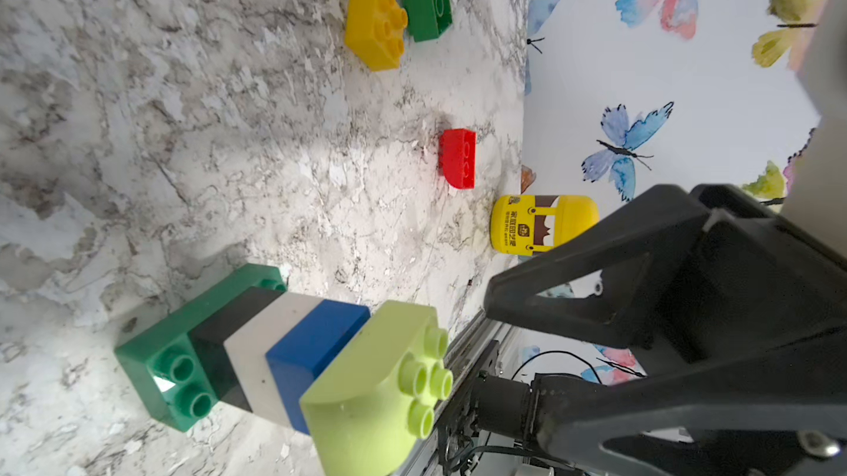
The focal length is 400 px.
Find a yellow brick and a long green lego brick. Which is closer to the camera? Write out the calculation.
Yellow brick: pixel (376, 17), depth ≈ 21.7 cm
Long green lego brick: pixel (372, 398), depth ≈ 9.8 cm
Compare the depths: 9.8 < 21.7
Answer: long green lego brick
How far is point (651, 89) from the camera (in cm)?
57.2
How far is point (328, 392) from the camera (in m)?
0.10
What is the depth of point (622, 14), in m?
0.56
